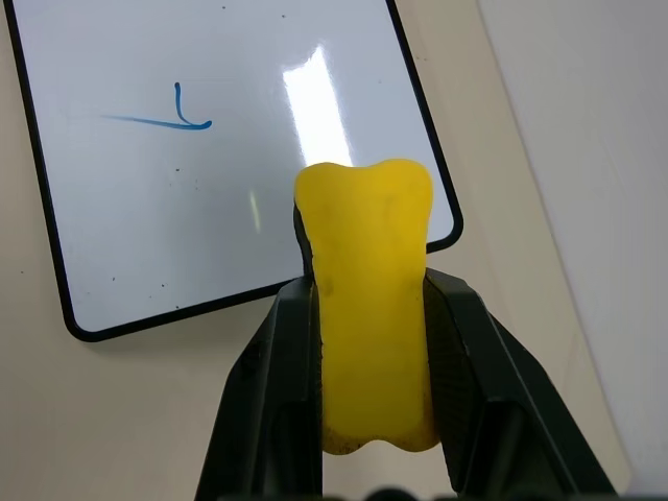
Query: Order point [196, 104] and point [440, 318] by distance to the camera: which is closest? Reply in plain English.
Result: Point [440, 318] is closest.
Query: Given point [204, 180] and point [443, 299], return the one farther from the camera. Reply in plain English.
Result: Point [204, 180] is further.
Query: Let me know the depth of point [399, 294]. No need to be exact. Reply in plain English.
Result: 9 cm from the camera.
